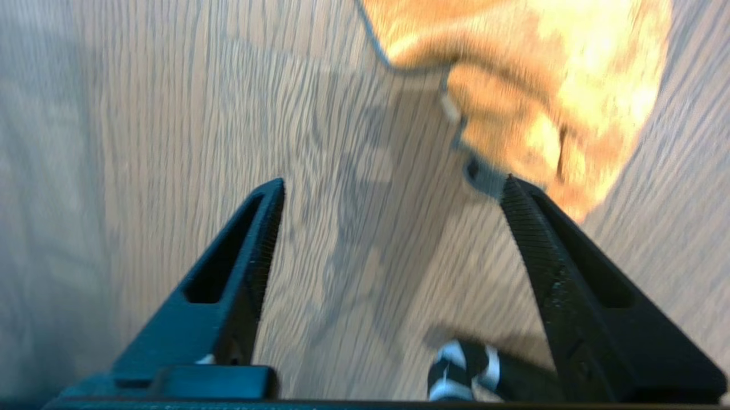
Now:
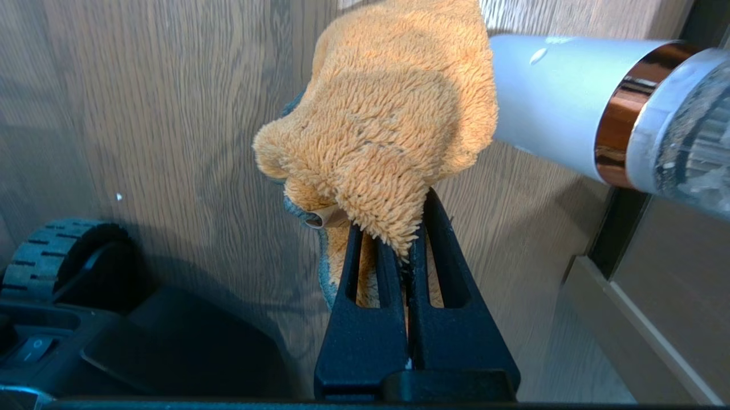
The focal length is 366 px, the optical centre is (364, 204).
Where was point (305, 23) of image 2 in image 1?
[361, 284]
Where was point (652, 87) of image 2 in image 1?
out of view
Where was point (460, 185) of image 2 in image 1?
out of view
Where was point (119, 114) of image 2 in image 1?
[154, 300]
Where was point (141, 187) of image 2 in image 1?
hidden
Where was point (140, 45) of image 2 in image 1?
[186, 254]
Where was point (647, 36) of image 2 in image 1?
out of view
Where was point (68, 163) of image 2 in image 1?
[100, 319]
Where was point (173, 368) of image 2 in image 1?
out of view
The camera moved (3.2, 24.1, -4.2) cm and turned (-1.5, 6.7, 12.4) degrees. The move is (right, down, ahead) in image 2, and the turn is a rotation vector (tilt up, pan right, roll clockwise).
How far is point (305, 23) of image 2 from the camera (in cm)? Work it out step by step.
In image 1: (361, 284)
Lens distortion: small
With the camera's turn undone = (361, 284) rotated by (1.5, -6.7, -12.4) degrees = (335, 278)
Disparity in y = 278 - 23 = 255 px
Pixels from centre = 278 - 204 = 74 px
Depth = (focal length · move down - pixels from centre · move ahead) / disparity = (366 · 24.1 - 74 · (-4.2)) / 255 = (8820.6 - (-310.8)) / 255 = 9131.4 / 255 = 35.8 cm
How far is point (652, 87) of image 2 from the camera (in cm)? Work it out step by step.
In image 1: out of view, so can't triangulate
Estimated depth ≈ 15.8 cm
